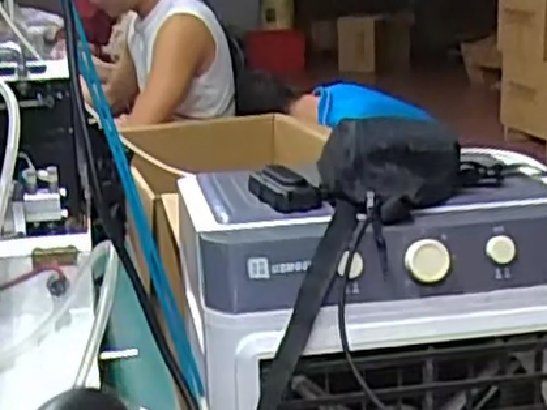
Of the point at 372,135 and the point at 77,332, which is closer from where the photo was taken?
the point at 77,332

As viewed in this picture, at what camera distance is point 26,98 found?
2.847 ft

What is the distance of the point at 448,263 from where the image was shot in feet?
2.736

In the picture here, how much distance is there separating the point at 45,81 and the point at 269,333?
326 mm

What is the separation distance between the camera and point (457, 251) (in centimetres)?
84.5

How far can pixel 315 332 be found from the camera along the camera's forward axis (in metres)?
0.816

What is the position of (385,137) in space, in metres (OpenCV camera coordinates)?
(0.114, -0.068, 0.920)

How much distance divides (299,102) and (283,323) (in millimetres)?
1216

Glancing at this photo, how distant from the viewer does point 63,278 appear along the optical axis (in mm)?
737

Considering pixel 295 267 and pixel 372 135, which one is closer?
pixel 295 267

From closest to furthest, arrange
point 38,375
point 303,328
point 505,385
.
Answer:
point 38,375
point 303,328
point 505,385

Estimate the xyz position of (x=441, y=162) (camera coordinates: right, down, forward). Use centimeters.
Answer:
(17.0, -4.3, 91.9)

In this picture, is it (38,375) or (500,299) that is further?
(500,299)

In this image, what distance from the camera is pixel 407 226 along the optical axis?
2.799 feet

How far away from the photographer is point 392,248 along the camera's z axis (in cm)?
83.6

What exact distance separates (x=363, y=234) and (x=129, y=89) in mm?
1091

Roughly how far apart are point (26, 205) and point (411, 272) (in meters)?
0.355

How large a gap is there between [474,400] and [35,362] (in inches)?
16.94

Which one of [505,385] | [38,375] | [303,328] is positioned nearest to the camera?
[38,375]

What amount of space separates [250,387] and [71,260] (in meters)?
0.214

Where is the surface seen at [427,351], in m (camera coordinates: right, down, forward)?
(0.144, 0.138, 0.850)

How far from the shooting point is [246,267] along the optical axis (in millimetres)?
816

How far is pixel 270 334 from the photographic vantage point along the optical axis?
82.2 centimetres
